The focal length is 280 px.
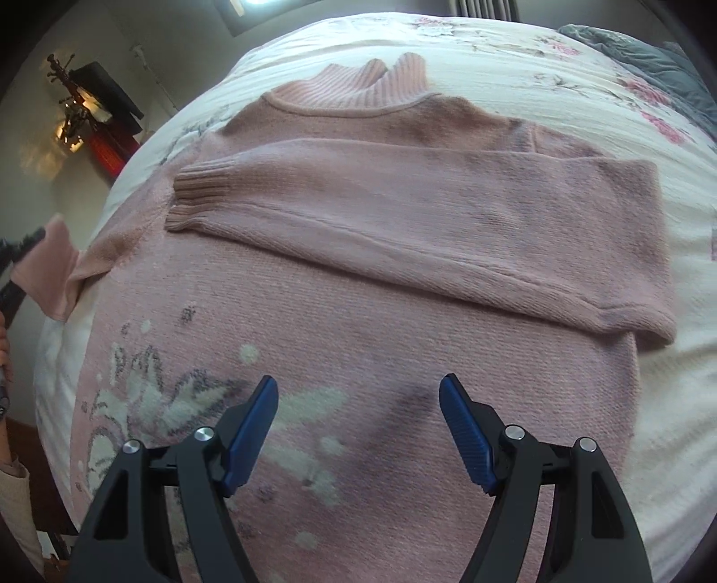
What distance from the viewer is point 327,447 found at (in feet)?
0.409

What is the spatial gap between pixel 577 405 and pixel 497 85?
0.320 m

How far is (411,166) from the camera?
0.181 metres

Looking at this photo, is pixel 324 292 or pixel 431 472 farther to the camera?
pixel 324 292

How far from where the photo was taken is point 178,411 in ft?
0.451

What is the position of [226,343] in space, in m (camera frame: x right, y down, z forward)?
(-0.080, 0.024, 0.152)

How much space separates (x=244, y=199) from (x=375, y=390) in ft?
0.548

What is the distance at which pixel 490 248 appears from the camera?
0.476 ft

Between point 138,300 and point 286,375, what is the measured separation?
0.159 m

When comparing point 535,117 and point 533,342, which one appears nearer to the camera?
point 533,342

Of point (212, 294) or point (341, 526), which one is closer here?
point (341, 526)

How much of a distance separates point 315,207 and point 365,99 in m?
0.125

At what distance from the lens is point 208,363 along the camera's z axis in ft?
0.488

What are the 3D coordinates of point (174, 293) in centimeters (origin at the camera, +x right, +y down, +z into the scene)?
(-13.8, -0.8, 17.3)

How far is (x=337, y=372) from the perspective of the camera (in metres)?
0.138

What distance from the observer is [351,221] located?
0.171m

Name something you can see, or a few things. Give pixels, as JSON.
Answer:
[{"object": "bed", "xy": [582, 81]}, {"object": "grey blanket", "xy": [663, 67]}]

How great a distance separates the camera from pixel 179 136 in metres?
0.308
